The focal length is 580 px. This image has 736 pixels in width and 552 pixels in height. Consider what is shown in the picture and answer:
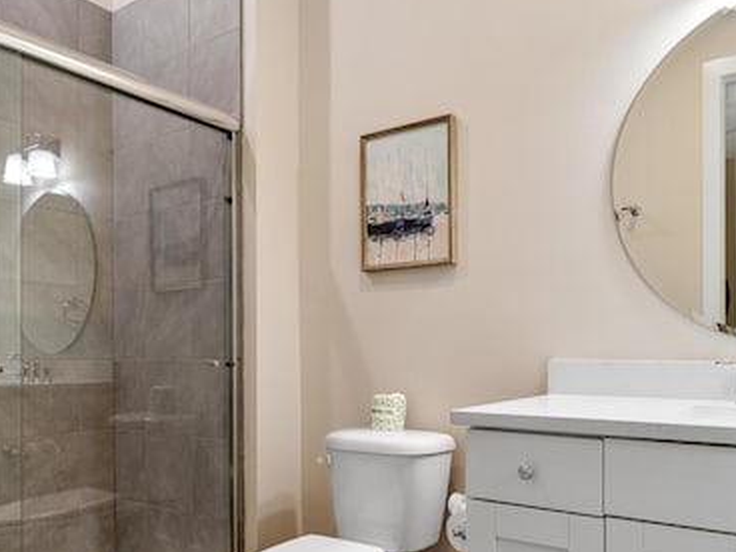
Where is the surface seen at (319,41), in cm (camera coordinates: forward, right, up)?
(231, -15, 85)

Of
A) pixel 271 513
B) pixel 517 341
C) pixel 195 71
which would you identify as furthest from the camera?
pixel 195 71

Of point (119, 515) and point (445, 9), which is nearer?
point (445, 9)

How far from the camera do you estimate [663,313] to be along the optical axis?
4.65 feet

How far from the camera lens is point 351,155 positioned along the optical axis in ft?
7.09

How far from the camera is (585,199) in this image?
158cm

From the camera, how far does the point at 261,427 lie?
2.12 m

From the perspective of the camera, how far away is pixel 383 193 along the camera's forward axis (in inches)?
80.1

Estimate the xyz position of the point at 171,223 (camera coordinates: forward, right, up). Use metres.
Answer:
(2.38, -0.71, 0.18)

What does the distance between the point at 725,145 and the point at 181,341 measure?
1903mm

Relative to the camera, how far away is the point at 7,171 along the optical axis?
6.99 feet

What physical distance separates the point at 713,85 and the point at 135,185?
2007mm

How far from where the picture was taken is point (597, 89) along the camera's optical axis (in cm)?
159

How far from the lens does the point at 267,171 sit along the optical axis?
88.4 inches

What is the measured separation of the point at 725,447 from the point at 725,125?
35.0 inches

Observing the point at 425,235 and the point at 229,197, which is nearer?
the point at 425,235

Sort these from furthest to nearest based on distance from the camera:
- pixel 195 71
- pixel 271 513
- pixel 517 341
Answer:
pixel 195 71 > pixel 271 513 > pixel 517 341

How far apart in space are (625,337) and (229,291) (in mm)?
1398

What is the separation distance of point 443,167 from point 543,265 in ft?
1.52

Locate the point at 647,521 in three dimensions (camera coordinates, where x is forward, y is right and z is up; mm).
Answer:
(951, 503, -442)

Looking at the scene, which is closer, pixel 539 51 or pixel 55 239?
pixel 539 51

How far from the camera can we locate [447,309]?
6.06 feet

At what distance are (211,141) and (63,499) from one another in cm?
139
